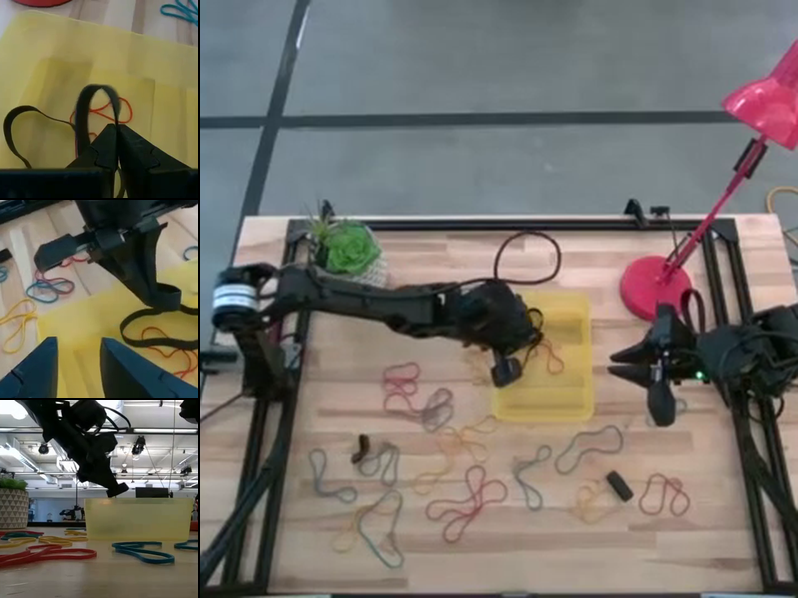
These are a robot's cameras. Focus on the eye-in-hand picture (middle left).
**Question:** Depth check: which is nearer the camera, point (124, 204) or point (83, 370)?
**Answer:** Point (124, 204).

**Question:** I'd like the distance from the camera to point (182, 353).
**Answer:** 14.2 inches.

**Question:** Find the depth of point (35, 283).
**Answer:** 19.2 inches.

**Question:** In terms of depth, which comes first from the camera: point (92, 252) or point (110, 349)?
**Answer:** Point (110, 349).

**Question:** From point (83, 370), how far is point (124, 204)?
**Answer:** 8.6 inches.

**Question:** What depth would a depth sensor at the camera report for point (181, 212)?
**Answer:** 22.0 inches.

